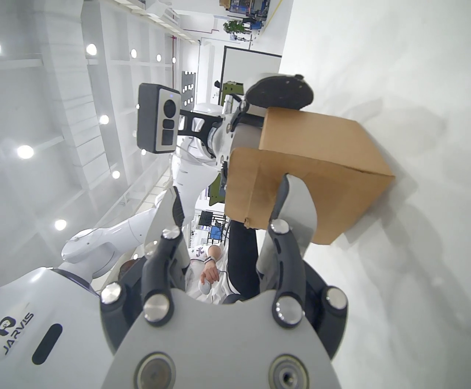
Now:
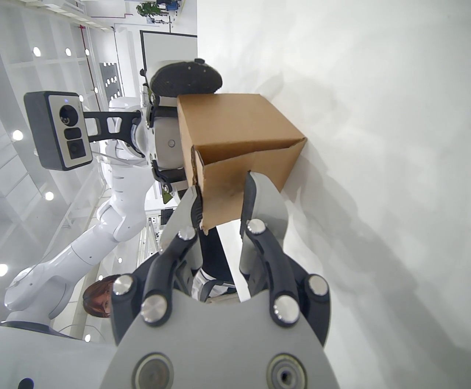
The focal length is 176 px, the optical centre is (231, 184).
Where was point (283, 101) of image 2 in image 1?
[379, 128]
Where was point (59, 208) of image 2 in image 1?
[121, 186]
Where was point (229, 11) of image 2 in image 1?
[326, 34]
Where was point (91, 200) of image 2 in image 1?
[147, 187]
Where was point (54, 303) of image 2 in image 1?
[99, 265]
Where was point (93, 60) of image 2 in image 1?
[177, 67]
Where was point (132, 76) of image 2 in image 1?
[207, 86]
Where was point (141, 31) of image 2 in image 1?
[225, 47]
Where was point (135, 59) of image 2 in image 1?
[213, 71]
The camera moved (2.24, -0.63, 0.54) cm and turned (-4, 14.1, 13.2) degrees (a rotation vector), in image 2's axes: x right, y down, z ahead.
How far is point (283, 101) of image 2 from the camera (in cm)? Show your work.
Same point in image 1: (379, 128)
Lens distortion: too large to triangulate
Depth by eye: about 13.3 cm
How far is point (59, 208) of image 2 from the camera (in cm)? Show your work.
Same point in image 1: (121, 186)
Lens distortion: too large to triangulate
Depth by eye: about 409.8 cm
